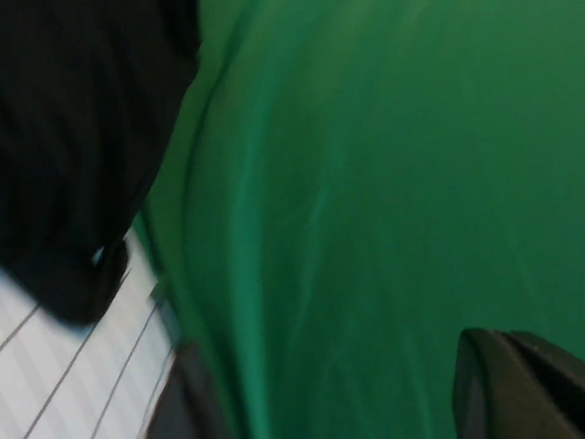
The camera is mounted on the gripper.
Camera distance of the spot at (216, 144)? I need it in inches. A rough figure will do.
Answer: Depth: 23 inches.
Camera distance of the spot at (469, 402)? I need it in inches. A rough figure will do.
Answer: Depth: 4 inches.
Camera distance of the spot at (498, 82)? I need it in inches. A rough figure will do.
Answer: Depth: 19 inches.
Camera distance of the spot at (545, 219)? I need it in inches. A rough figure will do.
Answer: Depth: 20 inches.
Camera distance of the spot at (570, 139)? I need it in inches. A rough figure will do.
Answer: Depth: 19 inches.
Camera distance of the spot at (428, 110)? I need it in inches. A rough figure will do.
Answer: Depth: 20 inches.
